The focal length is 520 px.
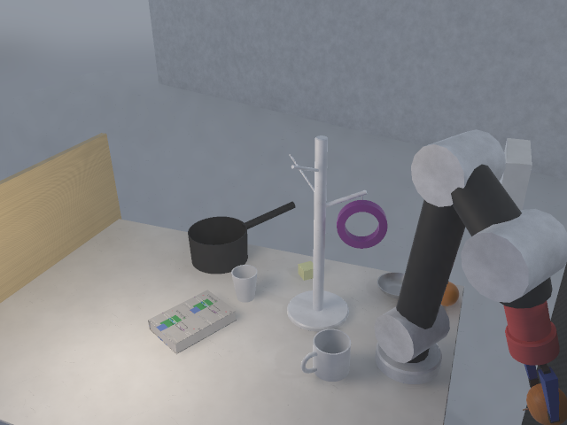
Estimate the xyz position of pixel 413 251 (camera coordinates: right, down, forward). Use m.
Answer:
(0.246, 0.075, 0.996)

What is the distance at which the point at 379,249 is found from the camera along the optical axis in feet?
9.142

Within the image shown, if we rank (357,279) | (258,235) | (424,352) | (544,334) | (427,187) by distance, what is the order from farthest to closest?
(258,235) → (357,279) → (424,352) → (427,187) → (544,334)

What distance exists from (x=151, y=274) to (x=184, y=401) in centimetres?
49.3

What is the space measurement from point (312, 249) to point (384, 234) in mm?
1636

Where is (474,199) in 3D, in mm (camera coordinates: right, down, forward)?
(297, -20, 815)

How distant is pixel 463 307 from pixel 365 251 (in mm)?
612

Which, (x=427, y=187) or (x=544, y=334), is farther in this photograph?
(x=427, y=187)

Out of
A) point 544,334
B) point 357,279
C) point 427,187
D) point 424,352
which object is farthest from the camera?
point 357,279

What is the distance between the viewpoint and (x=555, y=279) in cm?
252.1

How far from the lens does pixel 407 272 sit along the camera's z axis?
102.4 centimetres

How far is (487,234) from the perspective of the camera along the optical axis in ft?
2.438

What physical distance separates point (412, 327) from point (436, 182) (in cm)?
32.9

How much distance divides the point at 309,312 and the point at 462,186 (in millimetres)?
587

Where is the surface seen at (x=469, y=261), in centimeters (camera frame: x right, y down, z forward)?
(27.8, 7.3, 78.2)

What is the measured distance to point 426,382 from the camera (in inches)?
43.29

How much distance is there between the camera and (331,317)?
1.278 m

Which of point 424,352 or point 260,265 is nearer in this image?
point 424,352

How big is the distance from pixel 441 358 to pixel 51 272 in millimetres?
1075

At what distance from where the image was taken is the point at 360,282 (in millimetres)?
1429

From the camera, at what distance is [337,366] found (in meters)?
1.092

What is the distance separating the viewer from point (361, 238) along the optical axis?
119.5 cm

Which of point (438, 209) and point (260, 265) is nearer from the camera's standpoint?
point (438, 209)
